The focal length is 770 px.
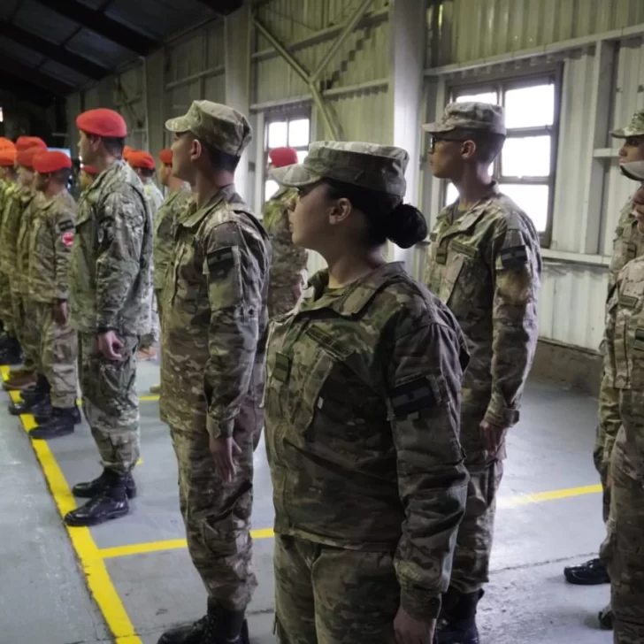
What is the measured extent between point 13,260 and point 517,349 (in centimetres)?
473

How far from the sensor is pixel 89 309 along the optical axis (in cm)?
379

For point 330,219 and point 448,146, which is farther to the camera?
point 448,146

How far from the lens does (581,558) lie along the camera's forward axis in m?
3.58

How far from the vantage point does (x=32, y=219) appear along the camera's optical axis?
542 cm

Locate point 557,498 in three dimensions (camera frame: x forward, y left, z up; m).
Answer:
(4.32, -1.33, -0.99)

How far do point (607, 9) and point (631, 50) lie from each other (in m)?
0.42

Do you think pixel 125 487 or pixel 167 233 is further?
pixel 167 233

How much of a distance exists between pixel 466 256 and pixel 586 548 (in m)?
1.81

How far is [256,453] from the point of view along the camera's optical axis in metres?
5.01

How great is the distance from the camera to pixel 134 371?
156 inches

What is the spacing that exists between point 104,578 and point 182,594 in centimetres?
37

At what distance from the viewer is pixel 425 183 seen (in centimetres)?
831

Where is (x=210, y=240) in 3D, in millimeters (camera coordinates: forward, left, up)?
(2467, 357, 263)

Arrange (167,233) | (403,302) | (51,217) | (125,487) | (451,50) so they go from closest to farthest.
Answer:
(403,302), (125,487), (51,217), (167,233), (451,50)

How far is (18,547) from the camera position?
3549 mm

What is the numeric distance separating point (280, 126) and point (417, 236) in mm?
10145

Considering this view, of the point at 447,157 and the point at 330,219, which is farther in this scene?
the point at 447,157

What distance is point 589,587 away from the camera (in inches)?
131

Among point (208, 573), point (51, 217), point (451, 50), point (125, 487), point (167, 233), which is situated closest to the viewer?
point (208, 573)

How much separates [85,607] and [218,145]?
1.87m

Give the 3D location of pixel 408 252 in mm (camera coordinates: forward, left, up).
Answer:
(8547, -961, 774)

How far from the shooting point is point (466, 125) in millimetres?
2758
